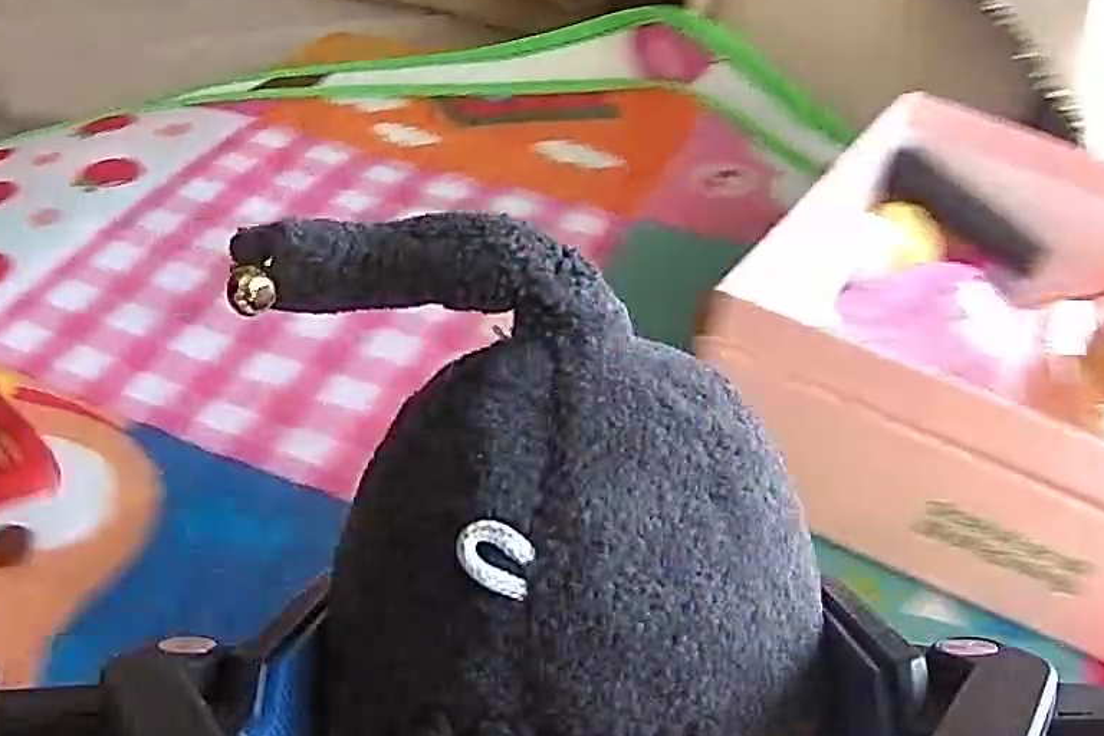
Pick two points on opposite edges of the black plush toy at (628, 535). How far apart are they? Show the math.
Real span ≈ 5.0 cm
Endpoints: (329, 594), (798, 502)
Apparent span = √((798 - 329)² + (594 - 502)²) = 478 px
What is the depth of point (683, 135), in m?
0.52
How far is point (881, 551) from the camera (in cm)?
30.0
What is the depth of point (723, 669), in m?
0.10
